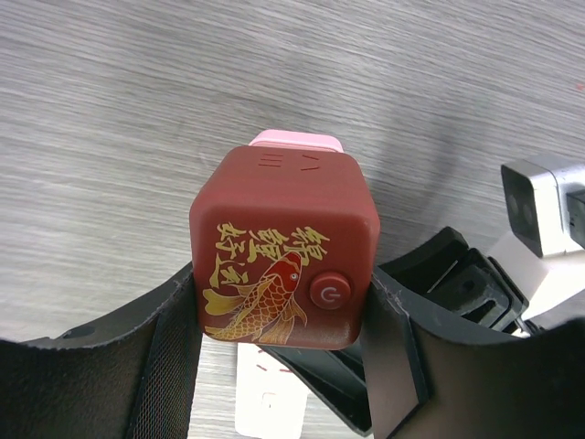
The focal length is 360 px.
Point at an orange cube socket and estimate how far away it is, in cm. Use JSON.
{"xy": [285, 221], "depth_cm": 10.1}
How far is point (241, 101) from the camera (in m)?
0.219
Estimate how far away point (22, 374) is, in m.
0.045
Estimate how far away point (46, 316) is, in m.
0.234
